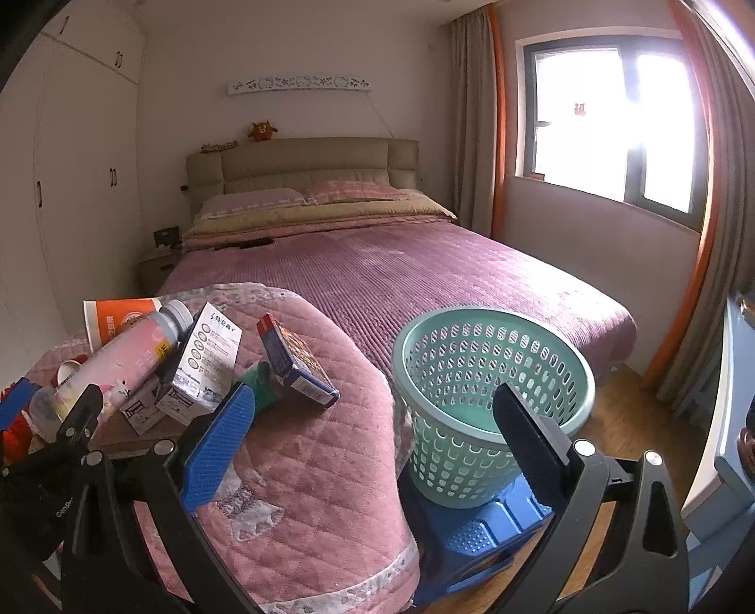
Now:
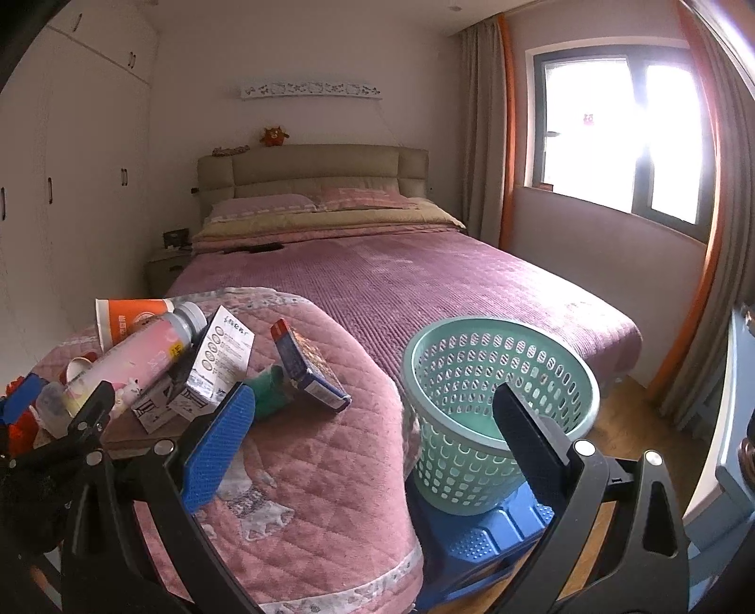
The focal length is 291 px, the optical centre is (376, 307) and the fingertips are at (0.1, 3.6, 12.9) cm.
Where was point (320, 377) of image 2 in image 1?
[307, 373]
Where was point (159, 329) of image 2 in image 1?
[146, 329]
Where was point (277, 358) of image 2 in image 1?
[264, 354]
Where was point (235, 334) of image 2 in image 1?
[222, 330]
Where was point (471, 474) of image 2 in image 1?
[465, 467]
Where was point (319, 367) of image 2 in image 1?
[306, 362]
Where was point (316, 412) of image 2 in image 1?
[305, 408]
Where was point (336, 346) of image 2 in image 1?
[325, 340]
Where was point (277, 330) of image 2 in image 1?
[263, 325]
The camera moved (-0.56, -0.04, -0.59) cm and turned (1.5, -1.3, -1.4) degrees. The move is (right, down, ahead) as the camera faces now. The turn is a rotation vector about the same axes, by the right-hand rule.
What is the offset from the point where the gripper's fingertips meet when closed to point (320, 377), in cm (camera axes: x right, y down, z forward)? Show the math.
Match in image 1: (307, 373)
Lens distortion: small
With the camera's turn undone = (307, 373) rotated by (-1.5, 1.3, 1.4) degrees = (312, 379)
Shift in x = 312 - 320 = -8 px, too small to triangulate
Depth ≈ 21.3 cm
Right of the camera ≈ -4.2 cm
Down from the camera ≈ 5.3 cm
From the fingertips = (right, down, depth) - fingertips = (-4.2, 5.3, 21.3) - (0.1, 3.6, 12.9) = (-4.3, 1.7, 8.4) cm
Would the fingertips close on that exact spot? no
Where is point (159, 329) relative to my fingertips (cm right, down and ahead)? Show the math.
Match in image 1: (146, 329)
Lens distortion: too large to triangulate
Depth ≈ 20.2 cm
Right of the camera ≈ -19.0 cm
Down from the camera ≈ 2.0 cm
From the fingertips = (right, down, depth) - fingertips = (-19.0, 2.0, 20.2) - (0.1, 3.6, 12.9) = (-19.1, -1.6, 7.3) cm
Would the fingertips close on that exact spot? no
